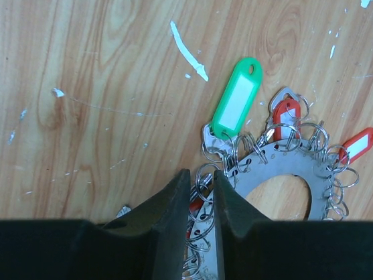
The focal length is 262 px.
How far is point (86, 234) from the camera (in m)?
0.035
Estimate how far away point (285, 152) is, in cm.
18.3
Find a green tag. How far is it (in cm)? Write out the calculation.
Position in the image: (236, 102)
Opposite edges: (220, 138), (255, 59)
Size in pixels = √((255 - 220)² + (138 - 59)²) = 86 px
True size ≈ 4.9 cm
Depth = focal length × true size / size in pixels = 262 × 4.9 / 86 = 14.9 cm
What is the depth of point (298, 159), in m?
0.193
